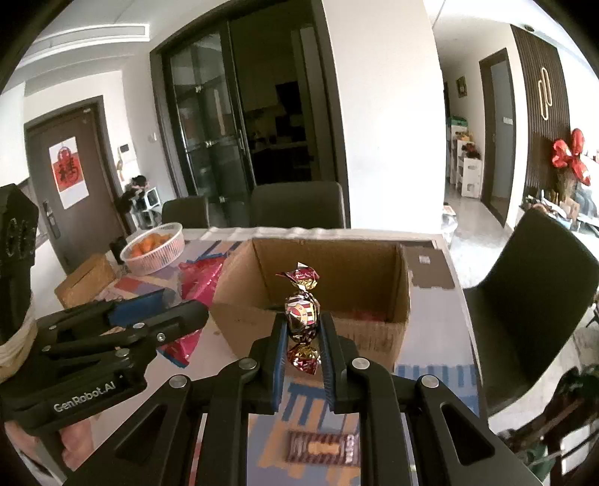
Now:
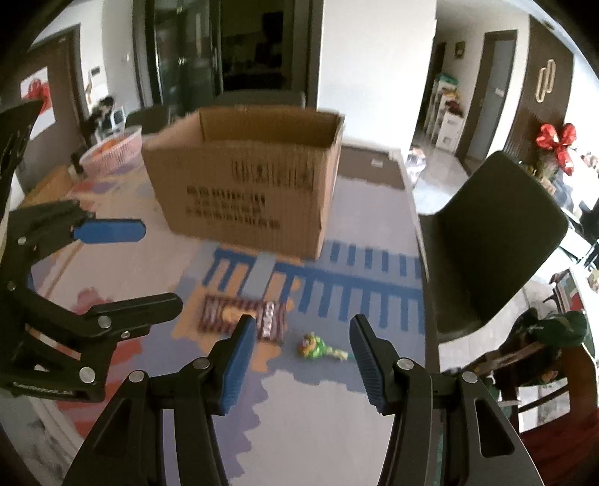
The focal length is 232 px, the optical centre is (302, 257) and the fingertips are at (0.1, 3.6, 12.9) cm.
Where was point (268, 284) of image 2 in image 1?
[345, 417]
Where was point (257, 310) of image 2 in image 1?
[340, 442]
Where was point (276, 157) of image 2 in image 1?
[358, 330]
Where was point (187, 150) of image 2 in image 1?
[262, 314]
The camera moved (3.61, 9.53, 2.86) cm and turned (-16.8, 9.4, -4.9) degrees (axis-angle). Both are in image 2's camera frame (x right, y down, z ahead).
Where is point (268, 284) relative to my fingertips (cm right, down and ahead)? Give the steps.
Same point in image 1: (345, 417)
Lens distortion: too large to triangulate
Estimated depth ≈ 26.6 cm
Right of the camera = (x − centre x) × depth ÷ focal length = (268 − 302) × 26.6 ÷ 232 = -3.9 cm
Down from the camera = (y − centre y) × depth ÷ focal length = (284 − 257) × 26.6 ÷ 232 = 3.1 cm
Offset = (right, down, depth) − fingertips = (-3.9, 3.1, 26.6) − (0.1, 3.6, 12.9) = (-4.0, -0.5, 13.7) cm
Is that point where the fingertips would close? no
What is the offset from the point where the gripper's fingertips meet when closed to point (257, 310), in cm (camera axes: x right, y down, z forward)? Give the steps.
Same point in image 1: (340, 442)
Lens distortion: too large to triangulate
Estimated depth ≈ 23.3 cm
Right of the camera ≈ -4.7 cm
Down from the camera ≈ 5.5 cm
Offset = (right, down, depth) − fingertips = (-4.7, 5.5, 23.3) − (0.1, 3.6, 12.9) = (-4.8, 1.9, 10.4) cm
Is that point where the fingertips would close? no
